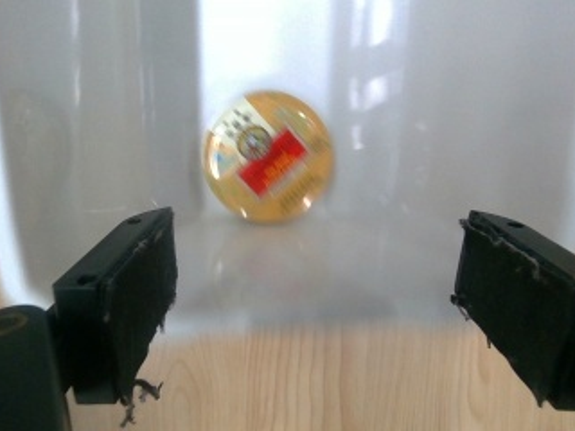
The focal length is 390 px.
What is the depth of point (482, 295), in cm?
9.0
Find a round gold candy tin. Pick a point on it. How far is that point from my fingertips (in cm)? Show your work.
Where the fingertips would meet: at (308, 237), depth ≈ 11.2 cm
Round gold candy tin: at (268, 157), depth ≈ 20.6 cm
Forward = object depth - fingertip depth = 20.6 - 11.2 = 9.4 cm
Right of the fingertips ≈ -1.4 cm
Down from the fingertips ≈ -3.7 cm
Total distance = √(forward² + right² + down²) = √(9.4² + (-1.4)² + (-3.7)²) = 10.2 cm
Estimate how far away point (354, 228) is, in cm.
25.0
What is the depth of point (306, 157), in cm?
20.9
